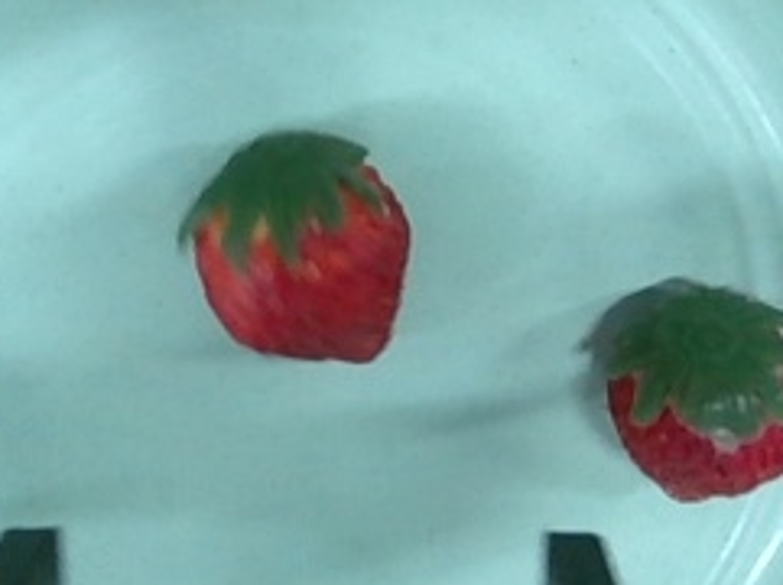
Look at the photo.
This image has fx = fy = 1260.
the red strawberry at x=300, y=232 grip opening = 3.0cm
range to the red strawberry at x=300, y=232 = 17.4cm
